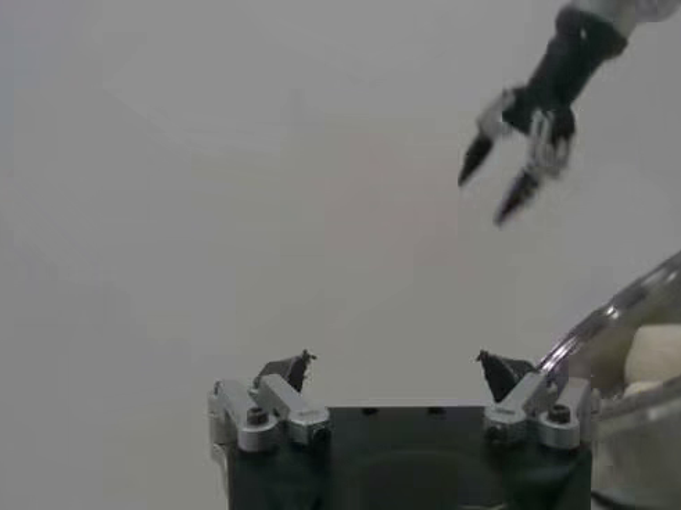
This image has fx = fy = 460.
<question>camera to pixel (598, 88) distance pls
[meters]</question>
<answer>Approx. 0.736 meters</answer>
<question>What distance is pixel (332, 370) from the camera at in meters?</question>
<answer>Approx. 0.654 meters</answer>
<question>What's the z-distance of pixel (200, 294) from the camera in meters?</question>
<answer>Approx. 0.680 meters</answer>
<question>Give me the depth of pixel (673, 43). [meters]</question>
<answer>Approx. 0.756 meters</answer>
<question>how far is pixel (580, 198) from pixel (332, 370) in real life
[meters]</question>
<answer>Approx. 0.467 meters</answer>
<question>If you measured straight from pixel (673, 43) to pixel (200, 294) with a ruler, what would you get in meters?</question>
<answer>Approx. 0.899 meters</answer>
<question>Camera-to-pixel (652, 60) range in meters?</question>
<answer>Approx. 0.749 meters</answer>
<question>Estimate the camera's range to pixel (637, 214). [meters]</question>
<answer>Approx. 0.685 meters</answer>
